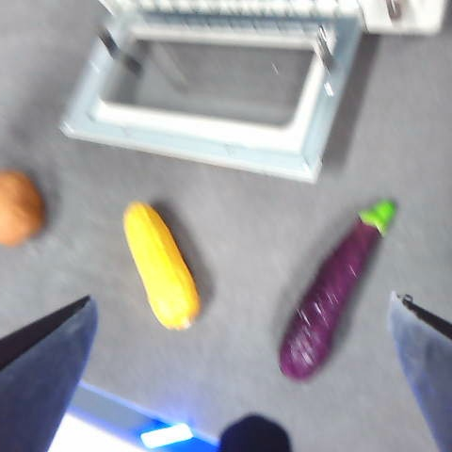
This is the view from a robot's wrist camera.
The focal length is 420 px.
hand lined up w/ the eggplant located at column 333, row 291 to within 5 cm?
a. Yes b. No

b

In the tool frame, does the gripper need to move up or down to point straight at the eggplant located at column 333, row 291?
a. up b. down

b

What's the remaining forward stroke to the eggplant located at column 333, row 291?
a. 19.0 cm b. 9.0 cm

a

